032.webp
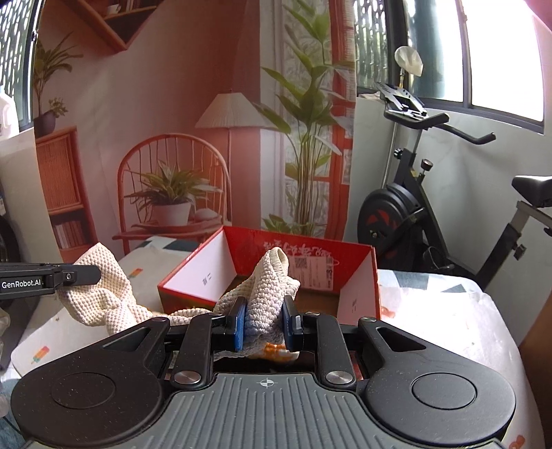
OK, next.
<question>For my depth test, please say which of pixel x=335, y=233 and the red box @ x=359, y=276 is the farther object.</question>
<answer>pixel x=335, y=233</answer>
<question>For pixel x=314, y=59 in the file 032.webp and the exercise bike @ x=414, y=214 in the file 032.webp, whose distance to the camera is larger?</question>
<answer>the exercise bike @ x=414, y=214 in the file 032.webp</answer>
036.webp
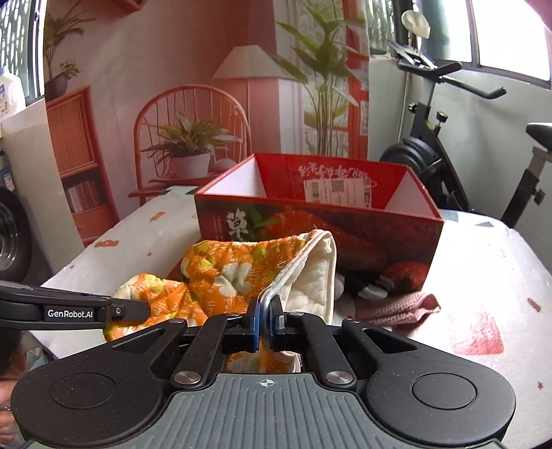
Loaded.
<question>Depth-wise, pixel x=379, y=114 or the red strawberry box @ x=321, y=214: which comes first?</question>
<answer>the red strawberry box @ x=321, y=214</answer>
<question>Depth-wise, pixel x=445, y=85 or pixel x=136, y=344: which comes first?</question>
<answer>pixel x=136, y=344</answer>
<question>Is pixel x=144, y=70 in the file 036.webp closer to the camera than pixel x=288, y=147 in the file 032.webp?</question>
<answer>yes</answer>
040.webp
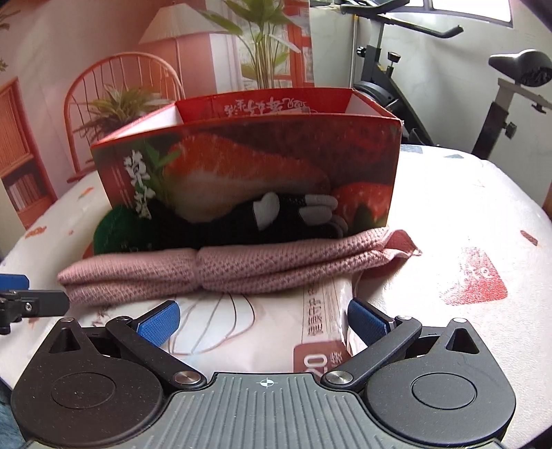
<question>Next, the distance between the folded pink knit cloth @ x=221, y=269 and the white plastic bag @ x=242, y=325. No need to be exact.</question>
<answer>roughly 44 mm</answer>
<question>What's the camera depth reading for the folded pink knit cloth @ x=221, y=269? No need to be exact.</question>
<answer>roughly 184 mm</answer>
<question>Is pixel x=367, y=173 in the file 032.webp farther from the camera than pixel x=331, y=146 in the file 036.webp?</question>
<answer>yes</answer>
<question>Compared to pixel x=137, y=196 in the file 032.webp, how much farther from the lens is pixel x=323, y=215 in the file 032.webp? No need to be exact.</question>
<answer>roughly 213 mm</answer>
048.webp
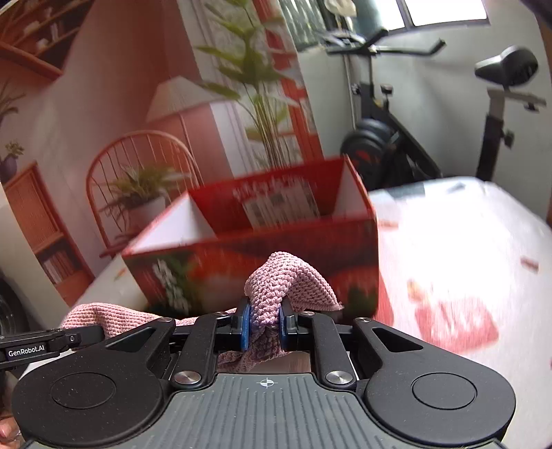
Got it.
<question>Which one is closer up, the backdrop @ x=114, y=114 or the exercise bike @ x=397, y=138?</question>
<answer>the backdrop</answer>
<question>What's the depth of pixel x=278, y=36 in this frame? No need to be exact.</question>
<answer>roughly 750 mm</answer>
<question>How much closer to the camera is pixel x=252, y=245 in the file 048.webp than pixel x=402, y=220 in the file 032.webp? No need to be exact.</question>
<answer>761 mm</answer>
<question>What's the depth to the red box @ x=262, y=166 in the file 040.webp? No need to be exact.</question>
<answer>roughly 209 mm</answer>
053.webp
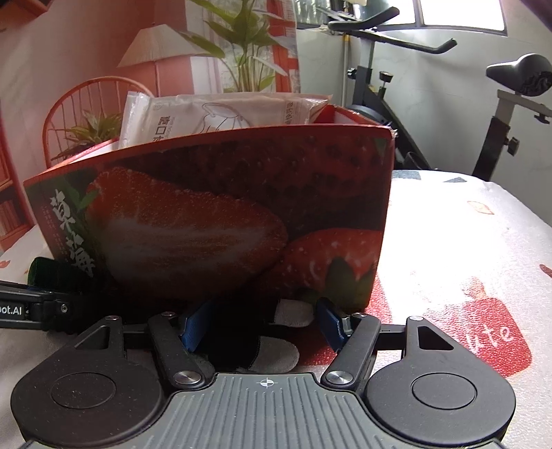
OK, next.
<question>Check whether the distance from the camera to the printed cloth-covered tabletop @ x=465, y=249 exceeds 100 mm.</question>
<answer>yes</answer>
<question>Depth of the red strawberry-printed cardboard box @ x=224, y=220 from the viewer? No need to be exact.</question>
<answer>roughly 149 mm</answer>
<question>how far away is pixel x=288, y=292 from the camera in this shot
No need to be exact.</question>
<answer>roughly 172 mm</answer>
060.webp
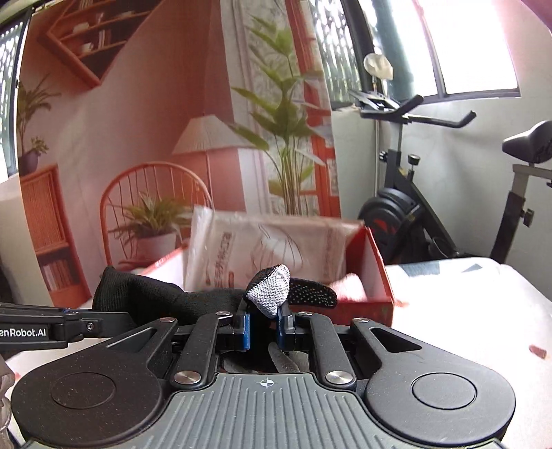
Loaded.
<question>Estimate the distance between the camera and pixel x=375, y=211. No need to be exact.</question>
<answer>roughly 1139 mm</answer>
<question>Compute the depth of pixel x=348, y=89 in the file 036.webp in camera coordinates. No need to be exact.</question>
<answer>roughly 827 mm</answer>
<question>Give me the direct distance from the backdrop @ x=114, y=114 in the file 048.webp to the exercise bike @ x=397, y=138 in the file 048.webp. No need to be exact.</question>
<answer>roughly 1039 mm</answer>
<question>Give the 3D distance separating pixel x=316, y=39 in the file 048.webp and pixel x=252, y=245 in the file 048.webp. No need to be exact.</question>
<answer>roughly 1608 mm</answer>
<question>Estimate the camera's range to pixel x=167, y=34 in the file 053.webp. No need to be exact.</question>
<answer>roughly 549 mm</answer>
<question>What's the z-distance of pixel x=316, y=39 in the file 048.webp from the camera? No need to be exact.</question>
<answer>roughly 1206 mm</answer>
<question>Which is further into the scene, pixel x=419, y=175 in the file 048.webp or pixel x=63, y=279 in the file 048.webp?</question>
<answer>pixel x=63, y=279 in the file 048.webp</answer>
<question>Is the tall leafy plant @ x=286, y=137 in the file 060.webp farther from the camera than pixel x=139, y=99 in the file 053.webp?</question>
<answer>yes</answer>
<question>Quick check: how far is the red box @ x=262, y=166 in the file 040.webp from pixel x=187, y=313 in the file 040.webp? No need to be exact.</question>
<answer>roughly 131 mm</answer>
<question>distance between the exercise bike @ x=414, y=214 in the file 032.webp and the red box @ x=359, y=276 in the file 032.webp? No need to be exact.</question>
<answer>roughly 707 mm</answer>
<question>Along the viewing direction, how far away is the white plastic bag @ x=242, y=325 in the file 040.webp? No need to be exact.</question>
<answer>roughly 162 mm</answer>
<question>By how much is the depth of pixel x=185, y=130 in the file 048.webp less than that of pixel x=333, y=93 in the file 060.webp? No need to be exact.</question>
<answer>660 mm</answer>
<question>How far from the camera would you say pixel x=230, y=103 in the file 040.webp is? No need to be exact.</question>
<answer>roughly 378 mm</answer>
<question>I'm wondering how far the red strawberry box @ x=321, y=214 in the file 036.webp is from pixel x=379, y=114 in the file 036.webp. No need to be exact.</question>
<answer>roughly 1310 mm</answer>
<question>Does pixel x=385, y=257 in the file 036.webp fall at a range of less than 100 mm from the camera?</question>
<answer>no</answer>
